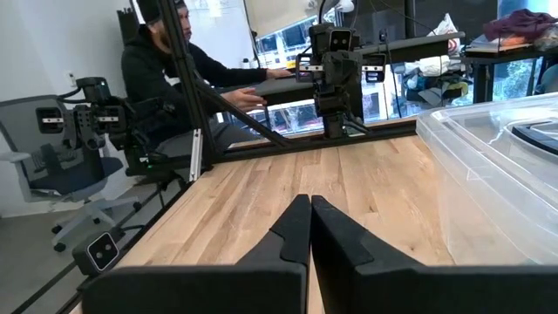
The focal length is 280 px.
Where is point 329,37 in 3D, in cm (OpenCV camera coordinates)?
(9.2, -24.6, 57.1)

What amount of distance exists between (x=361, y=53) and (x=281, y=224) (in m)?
0.54

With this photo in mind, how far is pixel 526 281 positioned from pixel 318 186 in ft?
1.62

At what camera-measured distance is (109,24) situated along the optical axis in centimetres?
290.0

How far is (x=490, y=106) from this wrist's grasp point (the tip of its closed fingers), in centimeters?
27.7

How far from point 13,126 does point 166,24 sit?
7.184ft

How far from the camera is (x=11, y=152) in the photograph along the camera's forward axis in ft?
6.82

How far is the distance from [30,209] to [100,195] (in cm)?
90.4

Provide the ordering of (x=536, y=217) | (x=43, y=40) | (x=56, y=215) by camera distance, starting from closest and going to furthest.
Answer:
1. (x=536, y=217)
2. (x=43, y=40)
3. (x=56, y=215)

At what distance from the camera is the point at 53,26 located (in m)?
2.41

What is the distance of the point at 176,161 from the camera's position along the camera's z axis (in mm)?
838

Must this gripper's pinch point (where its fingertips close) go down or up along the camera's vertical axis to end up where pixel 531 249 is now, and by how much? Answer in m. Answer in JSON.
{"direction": "down", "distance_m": 0.029}

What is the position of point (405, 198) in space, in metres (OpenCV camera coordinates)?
(0.187, 0.061, 0.430)

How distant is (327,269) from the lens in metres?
0.08

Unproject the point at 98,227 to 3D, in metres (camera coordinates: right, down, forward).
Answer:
(-1.515, 0.564, 2.288)

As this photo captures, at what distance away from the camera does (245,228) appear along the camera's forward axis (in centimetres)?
44.1

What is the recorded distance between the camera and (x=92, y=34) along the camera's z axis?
2727 mm

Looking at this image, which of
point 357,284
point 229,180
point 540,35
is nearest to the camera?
point 357,284

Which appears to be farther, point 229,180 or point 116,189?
point 116,189

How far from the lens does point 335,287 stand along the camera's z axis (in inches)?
2.79

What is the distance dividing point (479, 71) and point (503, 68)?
1.566 ft

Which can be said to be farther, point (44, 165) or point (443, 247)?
point (44, 165)

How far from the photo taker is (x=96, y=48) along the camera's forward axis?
2744 mm

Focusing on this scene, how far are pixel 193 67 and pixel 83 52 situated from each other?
8.584ft

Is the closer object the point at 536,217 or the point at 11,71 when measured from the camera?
the point at 536,217

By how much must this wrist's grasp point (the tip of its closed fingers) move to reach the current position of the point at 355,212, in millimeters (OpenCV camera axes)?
(97, 63, 315)

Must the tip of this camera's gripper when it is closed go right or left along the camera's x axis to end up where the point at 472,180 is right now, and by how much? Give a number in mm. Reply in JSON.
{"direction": "right", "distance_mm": 109}
